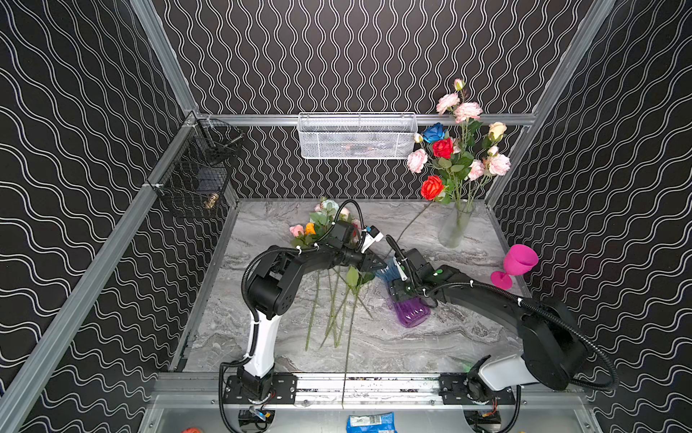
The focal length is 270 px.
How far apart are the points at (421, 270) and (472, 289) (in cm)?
14.3
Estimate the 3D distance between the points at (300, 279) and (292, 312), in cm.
38.5
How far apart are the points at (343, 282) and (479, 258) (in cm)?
53.7
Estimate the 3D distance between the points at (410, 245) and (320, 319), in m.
0.455
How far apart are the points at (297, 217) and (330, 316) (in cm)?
46.7
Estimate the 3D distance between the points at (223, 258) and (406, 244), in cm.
71.9
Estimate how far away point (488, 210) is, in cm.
123.4
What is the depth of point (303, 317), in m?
0.891
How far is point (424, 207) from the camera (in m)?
1.197
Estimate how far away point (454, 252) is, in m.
1.050
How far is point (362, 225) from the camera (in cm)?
86.3
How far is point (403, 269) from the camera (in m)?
0.706
